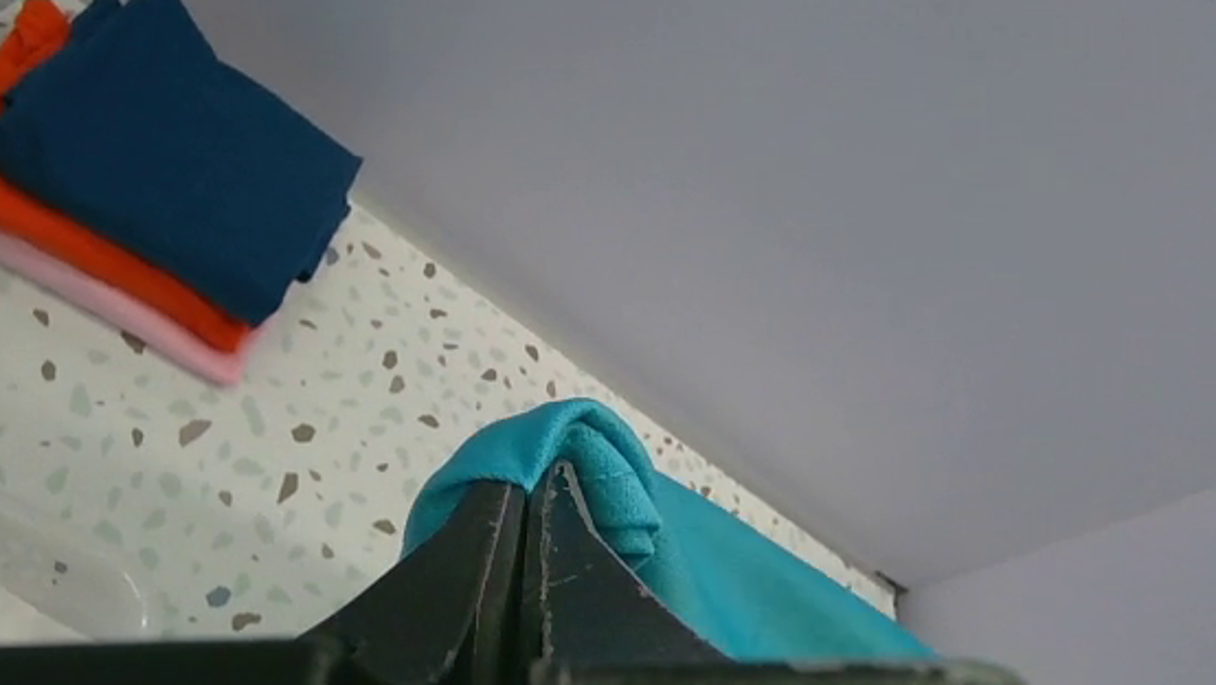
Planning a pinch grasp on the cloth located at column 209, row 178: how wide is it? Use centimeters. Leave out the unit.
20.7
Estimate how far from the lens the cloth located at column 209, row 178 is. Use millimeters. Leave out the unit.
598
